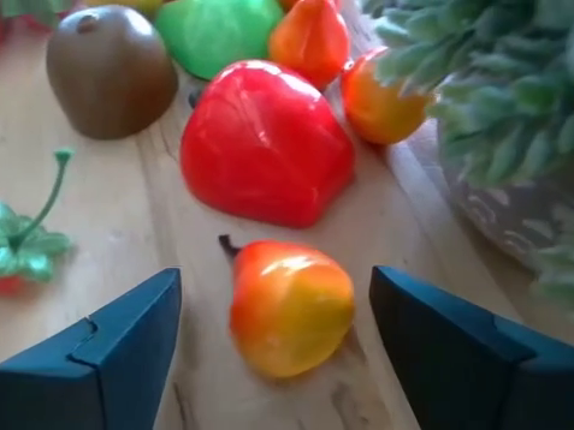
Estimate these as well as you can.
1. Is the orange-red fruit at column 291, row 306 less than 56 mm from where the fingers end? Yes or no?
yes
